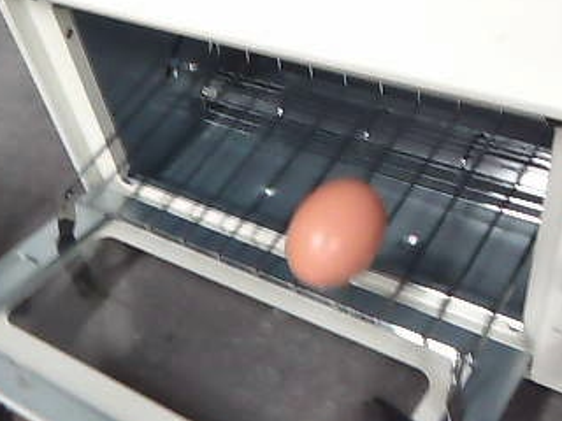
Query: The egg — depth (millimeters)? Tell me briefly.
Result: It's roughly 373 millimeters from the lens.
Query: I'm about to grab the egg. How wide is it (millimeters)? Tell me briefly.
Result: Approximately 46 millimeters.
